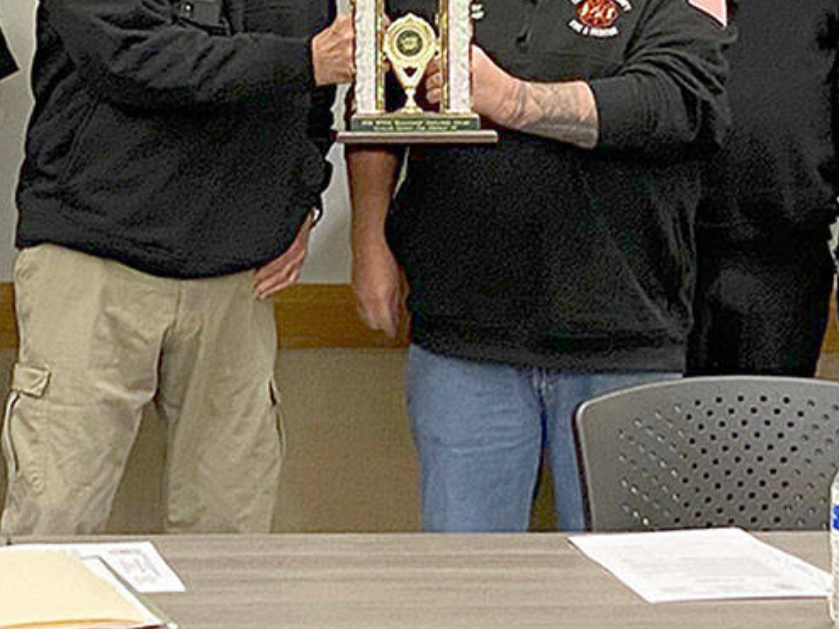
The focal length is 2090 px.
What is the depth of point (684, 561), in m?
2.379
